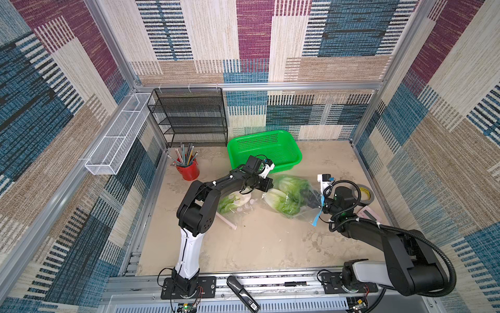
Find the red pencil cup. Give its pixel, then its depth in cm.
(190, 172), 106.0 cm
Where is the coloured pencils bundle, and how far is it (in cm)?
(188, 158), 102.4 cm
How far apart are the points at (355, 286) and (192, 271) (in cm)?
56.2
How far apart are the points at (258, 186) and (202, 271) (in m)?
0.408
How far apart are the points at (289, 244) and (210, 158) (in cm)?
63.2
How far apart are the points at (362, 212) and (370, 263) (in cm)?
36.3
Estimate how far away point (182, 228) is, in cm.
57.2
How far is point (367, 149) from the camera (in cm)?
114.2
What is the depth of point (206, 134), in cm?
121.7
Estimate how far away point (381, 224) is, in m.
0.542
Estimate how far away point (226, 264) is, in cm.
80.5
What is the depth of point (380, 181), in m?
1.027
